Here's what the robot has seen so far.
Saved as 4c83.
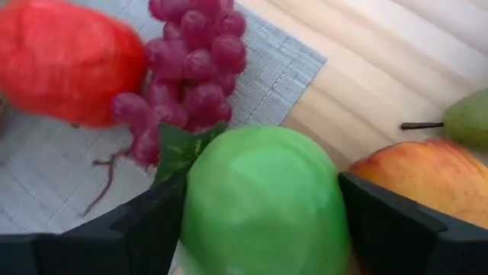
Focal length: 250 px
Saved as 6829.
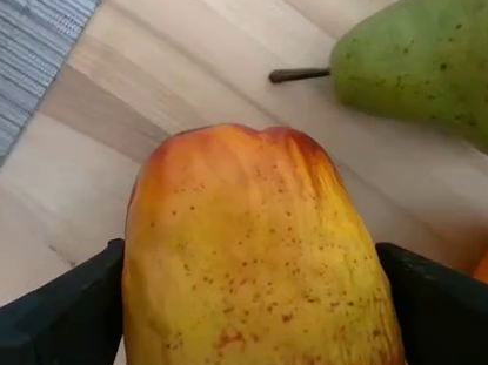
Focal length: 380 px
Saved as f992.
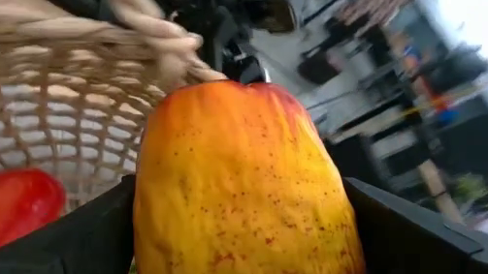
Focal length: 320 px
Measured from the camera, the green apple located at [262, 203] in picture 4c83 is 8 cm away.
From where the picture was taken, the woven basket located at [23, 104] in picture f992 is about 21 cm away.
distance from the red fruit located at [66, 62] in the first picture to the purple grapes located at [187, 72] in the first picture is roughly 6 cm
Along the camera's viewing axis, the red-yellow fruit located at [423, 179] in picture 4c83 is 10 cm out.
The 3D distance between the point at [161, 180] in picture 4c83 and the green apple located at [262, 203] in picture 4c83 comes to 6 cm.
